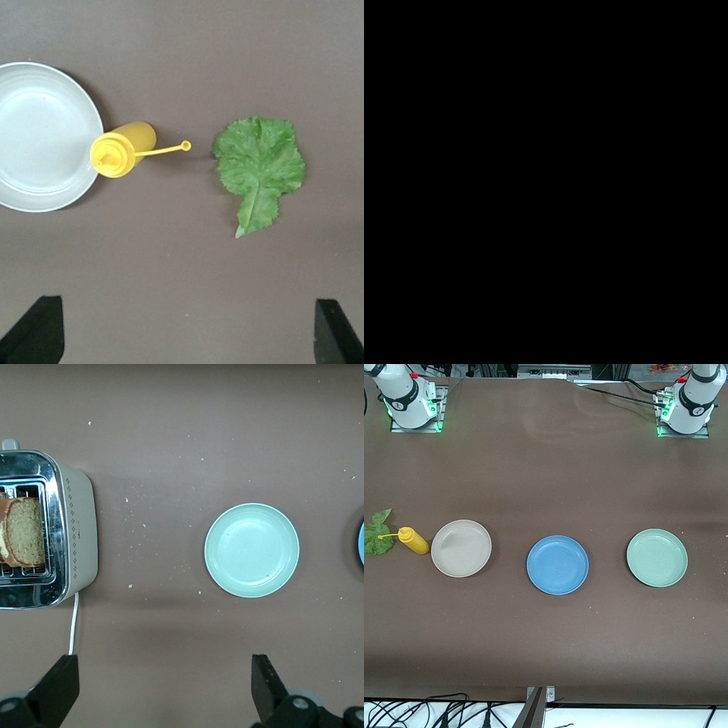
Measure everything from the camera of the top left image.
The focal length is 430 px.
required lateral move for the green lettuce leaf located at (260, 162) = right
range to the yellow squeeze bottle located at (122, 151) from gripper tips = 286 millimetres
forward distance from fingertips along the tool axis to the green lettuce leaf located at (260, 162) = 409 millimetres
